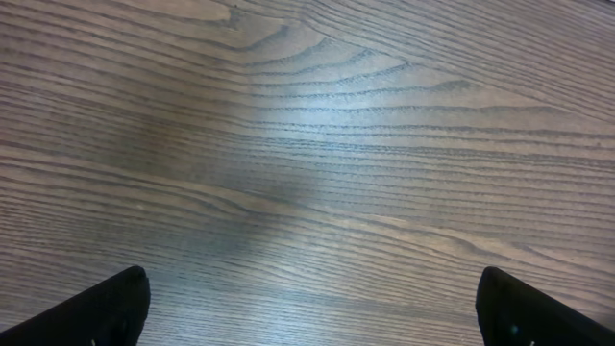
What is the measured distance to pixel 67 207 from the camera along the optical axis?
212 mm

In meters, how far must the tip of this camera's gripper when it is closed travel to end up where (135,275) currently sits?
0.049

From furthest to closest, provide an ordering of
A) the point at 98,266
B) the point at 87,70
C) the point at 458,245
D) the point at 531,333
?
the point at 458,245, the point at 98,266, the point at 87,70, the point at 531,333

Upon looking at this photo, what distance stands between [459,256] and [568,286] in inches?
4.81

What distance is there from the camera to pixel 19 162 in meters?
0.203

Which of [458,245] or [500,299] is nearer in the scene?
[500,299]

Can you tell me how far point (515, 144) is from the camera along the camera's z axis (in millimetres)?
258

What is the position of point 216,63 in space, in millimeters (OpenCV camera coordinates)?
(-63, -75, 213)

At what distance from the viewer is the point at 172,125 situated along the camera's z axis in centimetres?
21.4

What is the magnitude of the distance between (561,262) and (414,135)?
19.2cm

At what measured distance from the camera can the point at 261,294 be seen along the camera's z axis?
244 mm

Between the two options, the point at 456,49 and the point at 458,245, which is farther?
the point at 458,245

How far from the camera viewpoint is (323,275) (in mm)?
250

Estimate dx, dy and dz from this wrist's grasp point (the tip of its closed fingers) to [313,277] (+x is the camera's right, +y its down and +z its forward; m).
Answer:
(0.005, 0.049, 0.153)

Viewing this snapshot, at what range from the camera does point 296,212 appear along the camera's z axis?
23.8 cm

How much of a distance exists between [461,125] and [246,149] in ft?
0.557

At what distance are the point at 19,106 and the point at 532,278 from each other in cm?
42.3

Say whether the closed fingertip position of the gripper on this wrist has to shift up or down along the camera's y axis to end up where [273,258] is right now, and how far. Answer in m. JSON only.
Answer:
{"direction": "down", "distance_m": 0.031}

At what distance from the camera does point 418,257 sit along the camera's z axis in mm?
261

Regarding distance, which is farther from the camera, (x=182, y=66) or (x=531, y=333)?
(x=182, y=66)

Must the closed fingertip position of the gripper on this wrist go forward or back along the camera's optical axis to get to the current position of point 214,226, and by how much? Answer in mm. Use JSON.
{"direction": "forward", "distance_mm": 135}

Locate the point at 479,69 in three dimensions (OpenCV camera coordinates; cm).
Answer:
(13.4, -8.2, 24.3)

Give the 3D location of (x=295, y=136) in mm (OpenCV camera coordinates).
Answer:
(-9, -27, 229)

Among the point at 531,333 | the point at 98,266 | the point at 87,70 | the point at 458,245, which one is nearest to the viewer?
the point at 531,333

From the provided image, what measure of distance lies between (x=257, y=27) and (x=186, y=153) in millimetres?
100

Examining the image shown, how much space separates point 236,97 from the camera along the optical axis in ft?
0.716

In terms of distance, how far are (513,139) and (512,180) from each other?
0.034 m
